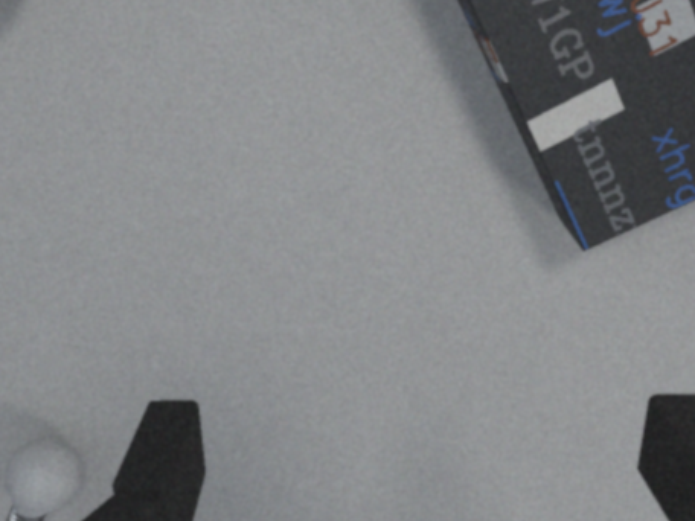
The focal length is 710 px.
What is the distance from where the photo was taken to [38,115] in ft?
0.761

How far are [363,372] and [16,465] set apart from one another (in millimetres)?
135

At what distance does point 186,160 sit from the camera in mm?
237

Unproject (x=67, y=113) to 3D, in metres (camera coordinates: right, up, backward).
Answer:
(-0.093, 0.049, -0.232)

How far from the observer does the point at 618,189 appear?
8.20 inches

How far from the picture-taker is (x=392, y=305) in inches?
10.15

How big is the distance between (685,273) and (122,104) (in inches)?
7.93

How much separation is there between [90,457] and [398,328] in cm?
13.9

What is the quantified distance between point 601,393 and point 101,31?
0.220 m

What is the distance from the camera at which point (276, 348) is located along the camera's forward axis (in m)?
0.266

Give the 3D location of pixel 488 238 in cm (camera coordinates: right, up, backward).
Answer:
(4.9, 0.8, -24.7)

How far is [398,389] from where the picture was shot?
27.2cm

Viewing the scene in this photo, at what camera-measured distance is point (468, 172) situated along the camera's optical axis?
23.7cm

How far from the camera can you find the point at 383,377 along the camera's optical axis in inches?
10.64

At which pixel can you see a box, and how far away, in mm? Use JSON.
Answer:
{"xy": [619, 41], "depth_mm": 192}
